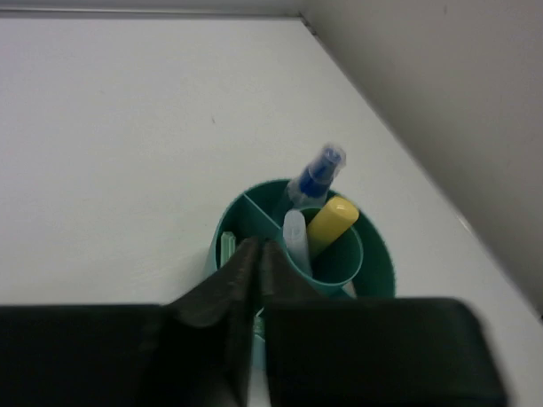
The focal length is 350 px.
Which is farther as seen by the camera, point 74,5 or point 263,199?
point 74,5

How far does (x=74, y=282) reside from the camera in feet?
0.962

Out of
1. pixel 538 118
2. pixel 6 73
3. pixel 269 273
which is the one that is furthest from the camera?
pixel 538 118

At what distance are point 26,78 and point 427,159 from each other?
57.9 cm

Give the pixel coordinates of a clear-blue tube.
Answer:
(315,174)

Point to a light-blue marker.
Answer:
[295,236]

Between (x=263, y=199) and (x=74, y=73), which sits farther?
(x=74, y=73)

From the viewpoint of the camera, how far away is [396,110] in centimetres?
61.4

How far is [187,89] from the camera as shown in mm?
466

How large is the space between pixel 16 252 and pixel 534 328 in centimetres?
56.2

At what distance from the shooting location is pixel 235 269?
10.9 centimetres

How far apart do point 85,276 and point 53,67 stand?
0.274 meters

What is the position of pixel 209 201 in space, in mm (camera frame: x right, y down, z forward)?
(-67, -2, 378)

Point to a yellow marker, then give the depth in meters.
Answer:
(333, 221), 0.239 meters

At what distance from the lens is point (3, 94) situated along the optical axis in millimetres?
375

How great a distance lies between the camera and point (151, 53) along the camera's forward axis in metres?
0.483

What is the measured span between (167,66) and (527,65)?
0.472 metres

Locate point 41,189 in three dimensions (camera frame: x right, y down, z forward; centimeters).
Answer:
(-21.8, -1.3, 32.9)

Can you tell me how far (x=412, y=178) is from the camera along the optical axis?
0.505 meters

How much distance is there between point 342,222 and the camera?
0.237 m
